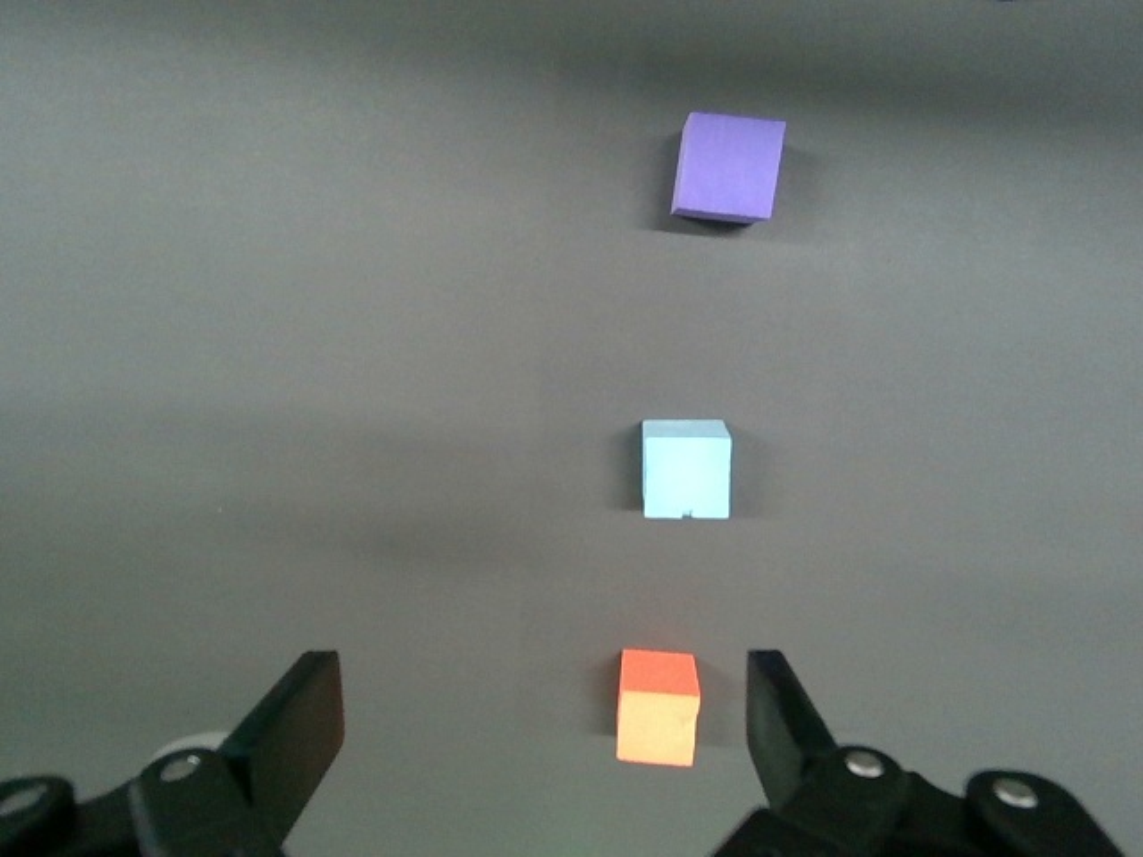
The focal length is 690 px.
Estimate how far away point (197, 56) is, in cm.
50.6
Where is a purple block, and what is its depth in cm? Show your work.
Position in the image: (727, 152)
Edges: (720, 220), (735, 117)
Span in pixels = √((735 - 720)² + (220 - 117)²) = 104 px
Actual span ≈ 6.4 cm
Distance = focal length × actual span / span in pixels = 690 × 6.4 / 104 = 42.5 cm
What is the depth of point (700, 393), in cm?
53.7
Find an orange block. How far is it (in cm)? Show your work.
Position in the image: (656, 679)
Edges: (655, 762), (662, 652)
Span in pixels = √((662 - 655)² + (762 - 652)²) = 110 px
Actual span ≈ 8.5 cm
Distance = focal length × actual span / span in pixels = 690 × 8.5 / 110 = 53.3 cm
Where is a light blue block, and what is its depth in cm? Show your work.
Position in the image: (684, 450)
Edges: (687, 420), (687, 516)
Span in pixels = 516 - 420 = 96 px
Actual span ≈ 7.3 cm
Distance = focal length × actual span / span in pixels = 690 × 7.3 / 96 = 52.5 cm
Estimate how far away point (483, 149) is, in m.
0.507
